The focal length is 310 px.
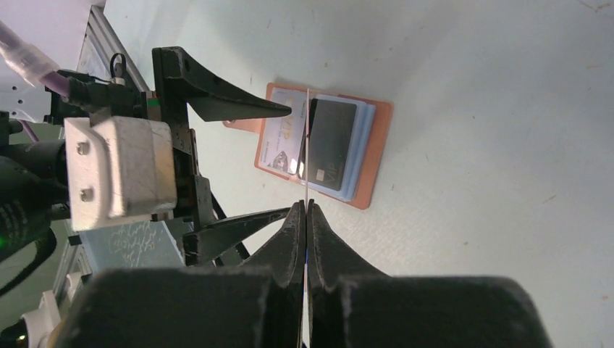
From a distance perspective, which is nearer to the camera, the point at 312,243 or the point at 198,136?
the point at 312,243

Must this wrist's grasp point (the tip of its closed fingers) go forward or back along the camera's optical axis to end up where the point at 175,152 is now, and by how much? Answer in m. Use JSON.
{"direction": "forward", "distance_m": 0.056}

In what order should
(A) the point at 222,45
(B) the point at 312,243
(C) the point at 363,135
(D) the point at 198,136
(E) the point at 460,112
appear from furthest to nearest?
(D) the point at 198,136, (A) the point at 222,45, (C) the point at 363,135, (E) the point at 460,112, (B) the point at 312,243

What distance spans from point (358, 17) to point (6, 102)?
1.501ft

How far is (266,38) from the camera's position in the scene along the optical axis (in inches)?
14.90

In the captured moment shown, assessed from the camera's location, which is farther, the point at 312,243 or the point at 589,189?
the point at 589,189

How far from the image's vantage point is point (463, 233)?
0.827 feet

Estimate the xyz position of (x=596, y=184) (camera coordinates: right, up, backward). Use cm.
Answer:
(18.7, -0.7, -20.2)

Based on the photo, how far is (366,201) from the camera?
0.302 m

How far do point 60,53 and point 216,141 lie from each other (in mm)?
596

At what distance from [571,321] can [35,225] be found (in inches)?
13.43

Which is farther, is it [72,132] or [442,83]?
[442,83]

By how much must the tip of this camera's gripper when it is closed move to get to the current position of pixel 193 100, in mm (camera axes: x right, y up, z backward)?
(-82, 70, -74)

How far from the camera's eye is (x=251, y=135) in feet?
1.313

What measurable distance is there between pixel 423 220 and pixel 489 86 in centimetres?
11.9

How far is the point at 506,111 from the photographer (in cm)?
23.0

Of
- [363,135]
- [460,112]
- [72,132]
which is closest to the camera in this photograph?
[72,132]

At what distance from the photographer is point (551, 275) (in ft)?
0.714

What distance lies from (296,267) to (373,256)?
24.2 centimetres

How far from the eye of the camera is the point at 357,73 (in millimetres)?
305

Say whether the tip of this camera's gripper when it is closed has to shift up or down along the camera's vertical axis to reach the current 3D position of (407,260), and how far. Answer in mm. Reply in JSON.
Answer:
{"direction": "down", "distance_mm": 61}

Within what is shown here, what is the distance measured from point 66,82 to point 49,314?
1.068 m

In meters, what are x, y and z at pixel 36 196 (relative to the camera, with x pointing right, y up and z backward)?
(-0.155, -0.013, -0.175)

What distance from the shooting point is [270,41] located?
374 millimetres

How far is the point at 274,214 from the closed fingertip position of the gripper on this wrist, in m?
0.104

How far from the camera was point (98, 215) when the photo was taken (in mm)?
124

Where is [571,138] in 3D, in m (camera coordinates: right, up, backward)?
(0.177, 0.024, -0.208)
